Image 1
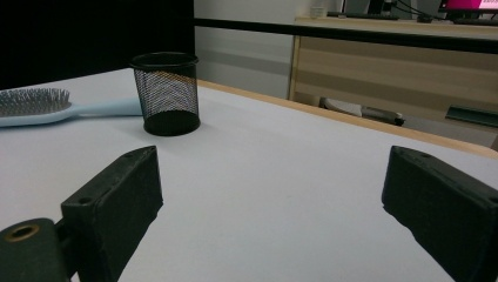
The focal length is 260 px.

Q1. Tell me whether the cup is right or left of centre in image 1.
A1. left

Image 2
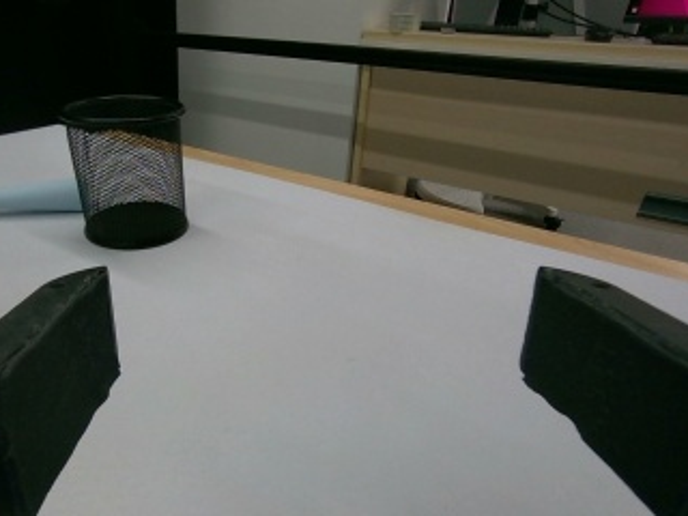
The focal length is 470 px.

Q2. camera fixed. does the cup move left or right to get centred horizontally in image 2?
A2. right

